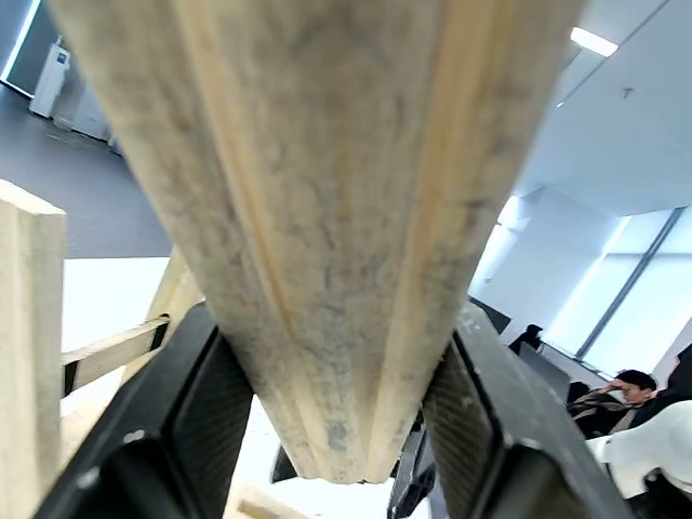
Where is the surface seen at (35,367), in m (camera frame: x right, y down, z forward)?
(-0.153, 0.045, 0.159)

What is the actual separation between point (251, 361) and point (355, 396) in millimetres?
24

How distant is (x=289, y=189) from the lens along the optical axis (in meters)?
0.044

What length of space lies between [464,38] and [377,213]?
0.021 meters

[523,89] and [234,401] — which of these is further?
[234,401]

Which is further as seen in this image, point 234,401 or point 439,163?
point 234,401

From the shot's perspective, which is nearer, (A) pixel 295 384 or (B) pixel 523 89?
(B) pixel 523 89

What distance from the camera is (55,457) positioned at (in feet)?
0.626

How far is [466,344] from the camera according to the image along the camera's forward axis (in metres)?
0.062

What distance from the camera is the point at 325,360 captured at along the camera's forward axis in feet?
0.213

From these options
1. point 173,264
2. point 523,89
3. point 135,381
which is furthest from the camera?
point 173,264

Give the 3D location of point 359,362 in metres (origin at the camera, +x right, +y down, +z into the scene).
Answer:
(0.003, 0.017, 0.065)

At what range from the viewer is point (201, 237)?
51 mm

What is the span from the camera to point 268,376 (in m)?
0.072

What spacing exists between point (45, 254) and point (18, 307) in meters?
0.027

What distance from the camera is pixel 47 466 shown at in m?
0.185

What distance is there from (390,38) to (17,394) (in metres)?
0.226

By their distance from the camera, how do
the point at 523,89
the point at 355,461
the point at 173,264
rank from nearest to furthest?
the point at 523,89, the point at 355,461, the point at 173,264

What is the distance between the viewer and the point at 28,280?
145 millimetres

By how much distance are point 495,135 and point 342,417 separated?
0.069 m

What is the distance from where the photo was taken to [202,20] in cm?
3.4

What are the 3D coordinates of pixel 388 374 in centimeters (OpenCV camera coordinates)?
(0.9, 2.0, 6.7)

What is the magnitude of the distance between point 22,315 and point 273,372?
153 millimetres
